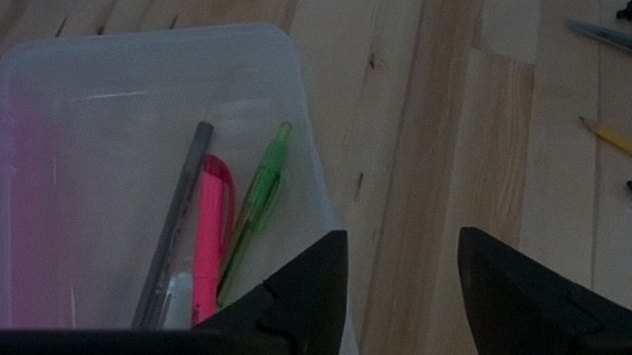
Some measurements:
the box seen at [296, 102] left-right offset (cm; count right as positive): -4.6
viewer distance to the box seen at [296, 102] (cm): 22.4
